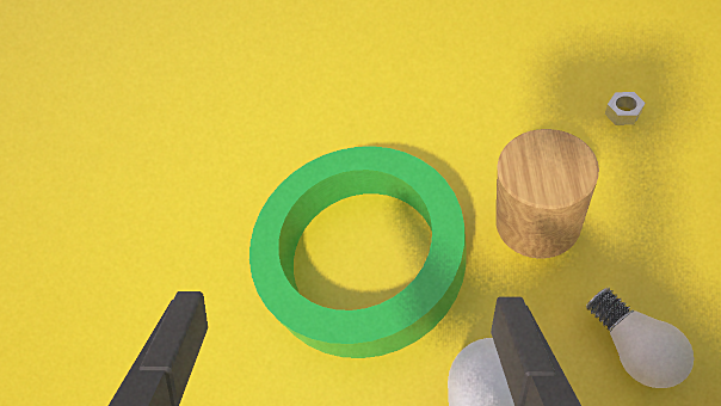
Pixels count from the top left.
Check if the spot at pixel <210, 137> is closer to camera than the nut @ <626, 102>.
A: No
B: Yes
-> A
Check if the spot at pixel <80, 158> is closer to camera than the bulb @ <479, 383>.
A: Yes
B: No
-> B
Check if the spot at pixel <351, 73> is closer to camera than the cylinder @ <543, 191>.
A: No
B: Yes
-> A
Check if the spot at pixel <240, 139> is closer to camera than the spot at pixel <1, 130>.
A: Yes
B: No
-> A
Check if the spot at pixel <210, 66> is closer to camera than the spot at pixel <653, 360>.
A: Yes
B: No
-> B
Find the distance between the bulb @ <479, 383> and the cylinder @ <543, 191>.
A: 0.042 metres
B: 0.081 metres
-> B
How far would I have to move to get from the spot at pixel <1, 130> to the nut @ <626, 102> in a straight line?
A: 0.156 metres
B: 0.256 metres
C: 0.687 metres
D: 0.419 metres
-> D
